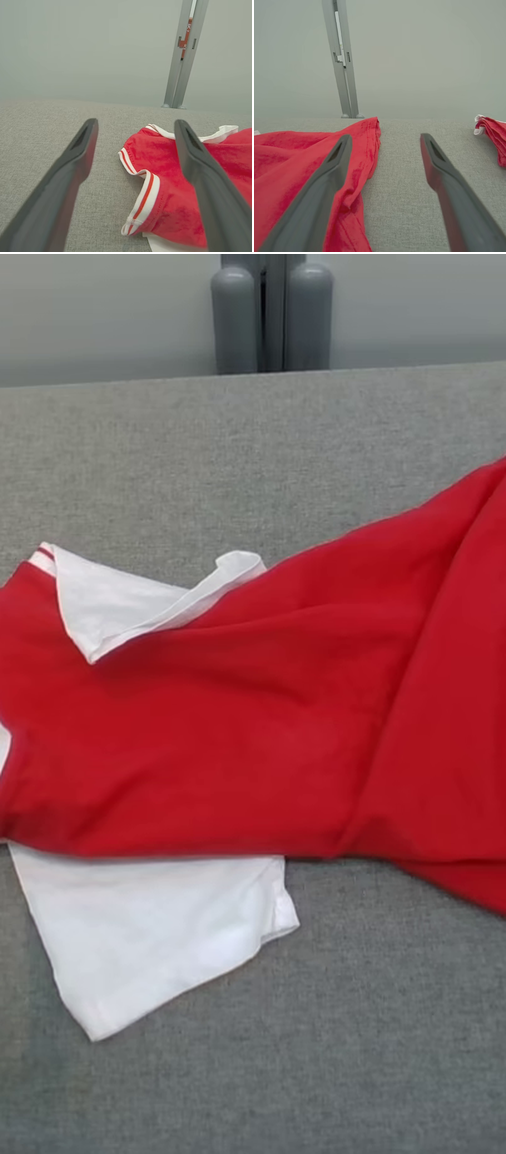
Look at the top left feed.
How far is the surface at 175,41 from me, looking through this camera?
A) 341 mm
B) 633 mm
B) 633 mm

What depth would a depth sensor at the camera report for the surface at 55,1?
A) 571 mm
B) 1226 mm
A) 571 mm

Need depth of the garment at 249,191 from the camera.
A) 219 mm
B) 106 mm
A) 219 mm

Checking: how far is the surface at 208,124 from my camera right now?
A) 391 mm
B) 198 mm
A) 391 mm

